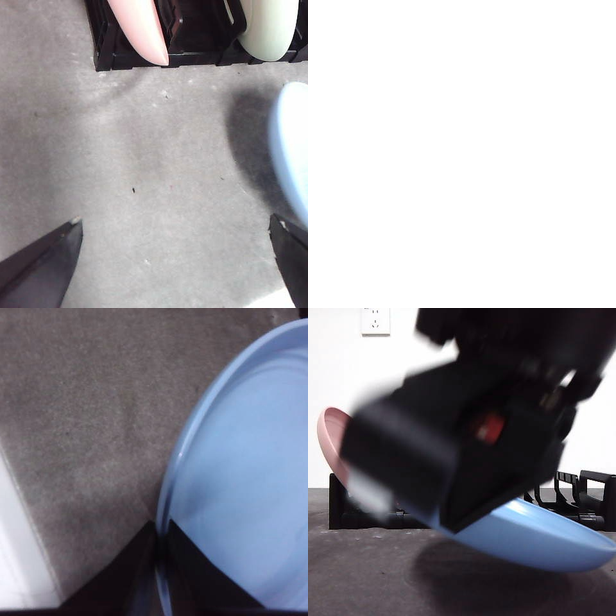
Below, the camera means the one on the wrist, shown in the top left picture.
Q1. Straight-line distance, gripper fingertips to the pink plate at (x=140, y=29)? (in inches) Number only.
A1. 7.0

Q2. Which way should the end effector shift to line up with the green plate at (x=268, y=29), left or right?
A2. right

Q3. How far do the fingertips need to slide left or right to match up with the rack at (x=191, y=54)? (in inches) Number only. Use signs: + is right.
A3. +0.7

